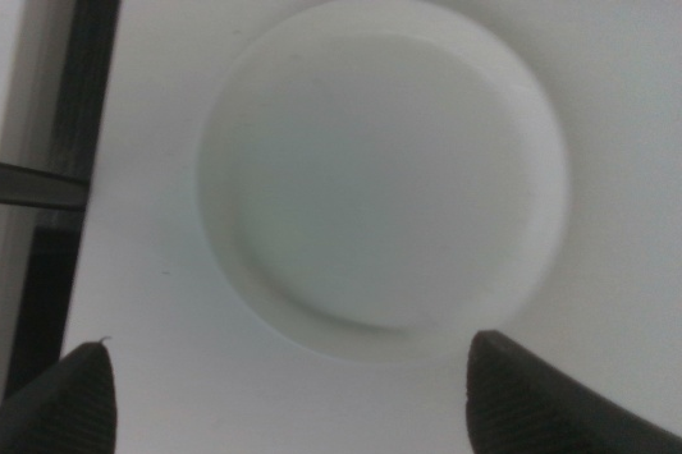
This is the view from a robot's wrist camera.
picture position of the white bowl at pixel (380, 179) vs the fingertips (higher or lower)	Higher.
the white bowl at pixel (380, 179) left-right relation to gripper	Right.
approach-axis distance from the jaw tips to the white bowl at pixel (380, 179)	19 centimeters.
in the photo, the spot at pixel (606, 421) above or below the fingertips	Below.
